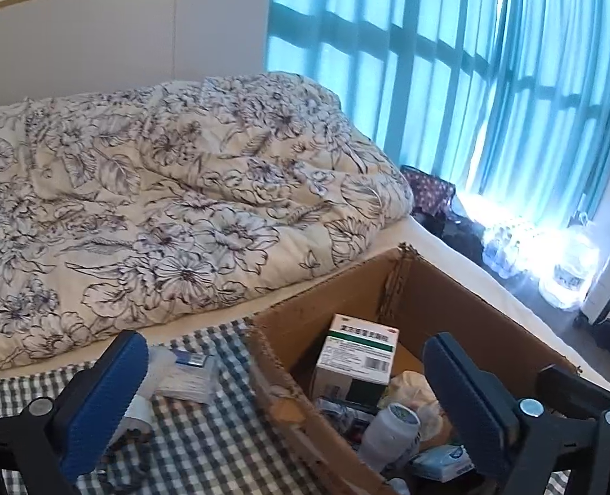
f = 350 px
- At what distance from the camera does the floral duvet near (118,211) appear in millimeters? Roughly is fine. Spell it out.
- Five hundred sixty-four millimetres
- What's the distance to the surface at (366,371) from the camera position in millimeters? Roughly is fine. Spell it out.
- Three hundred twenty-six millimetres
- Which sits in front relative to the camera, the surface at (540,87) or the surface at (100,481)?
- The surface at (100,481)
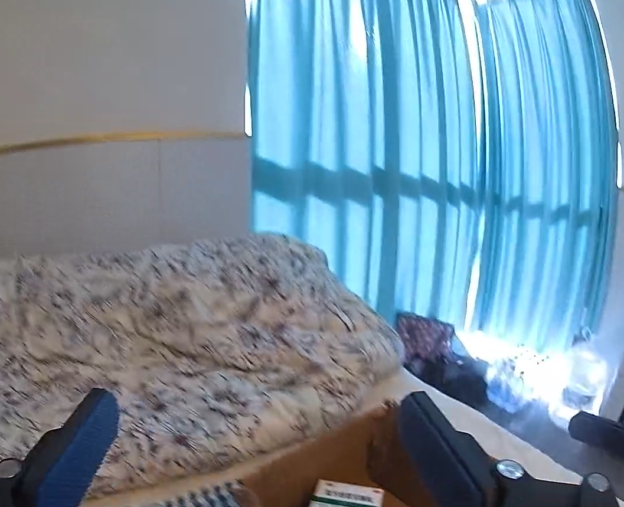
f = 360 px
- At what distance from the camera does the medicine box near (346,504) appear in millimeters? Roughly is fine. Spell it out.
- Three hundred fifteen millimetres
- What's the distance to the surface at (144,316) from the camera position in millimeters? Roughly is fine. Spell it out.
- Six hundred seventy-nine millimetres
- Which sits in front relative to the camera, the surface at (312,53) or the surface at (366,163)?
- The surface at (312,53)
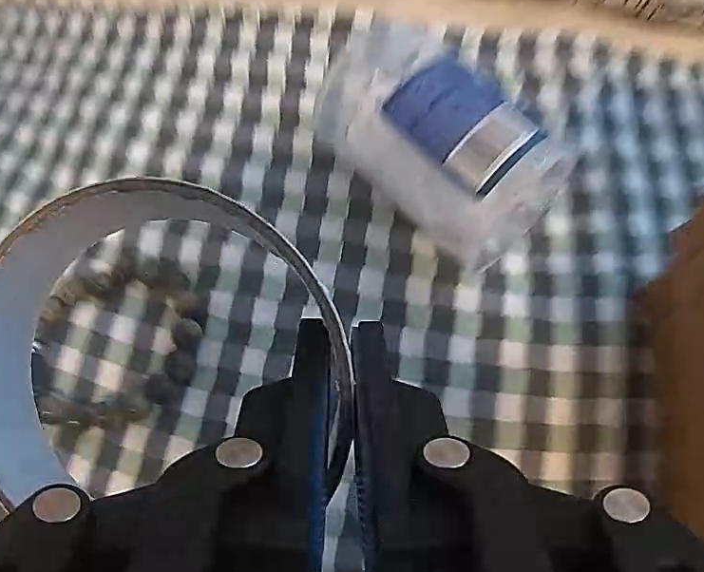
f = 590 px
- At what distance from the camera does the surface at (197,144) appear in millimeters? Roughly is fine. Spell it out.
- Two hundred fifty-two millimetres
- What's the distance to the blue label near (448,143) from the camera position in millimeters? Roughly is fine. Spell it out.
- One hundred eighty-six millimetres
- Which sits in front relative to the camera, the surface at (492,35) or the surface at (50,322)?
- The surface at (50,322)
